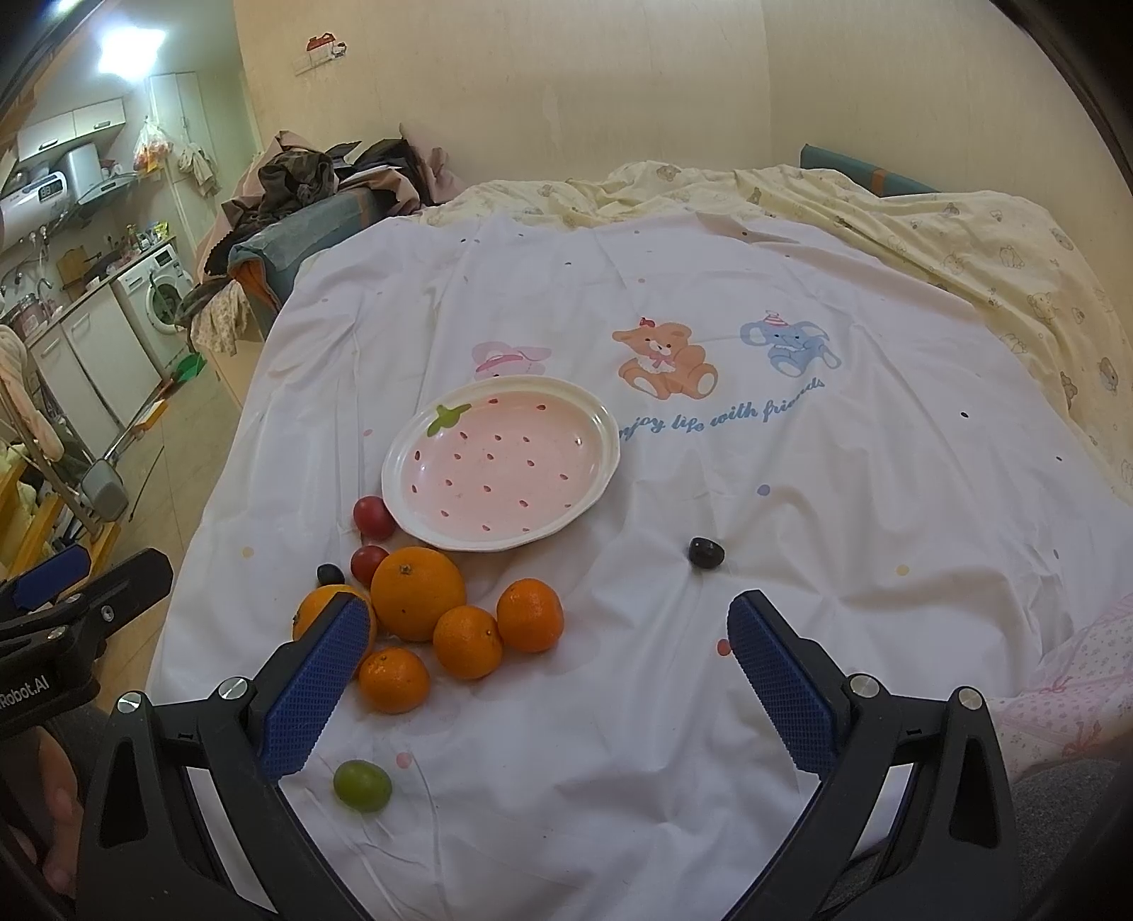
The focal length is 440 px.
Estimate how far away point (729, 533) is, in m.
0.30
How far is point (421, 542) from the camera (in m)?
0.32
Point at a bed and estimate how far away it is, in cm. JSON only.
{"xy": [814, 496], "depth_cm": 29.1}
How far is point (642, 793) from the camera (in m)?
0.17
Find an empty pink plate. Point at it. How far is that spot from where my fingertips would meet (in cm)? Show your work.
Where the fingertips would meet: pixel (553, 592), depth ≈ 12.9 cm
Empty pink plate: pixel (602, 425), depth ≈ 36.9 cm
Forward = object depth − fingertip depth = 36.9 − 12.9 = 24.0 cm
Right of the fingertips ≈ 4.3 cm
Down from the fingertips ≈ -7.6 cm
Total distance = √(forward² + right² + down²) = √(24.0² + 4.3² + (-7.6)²) = 25.5 cm
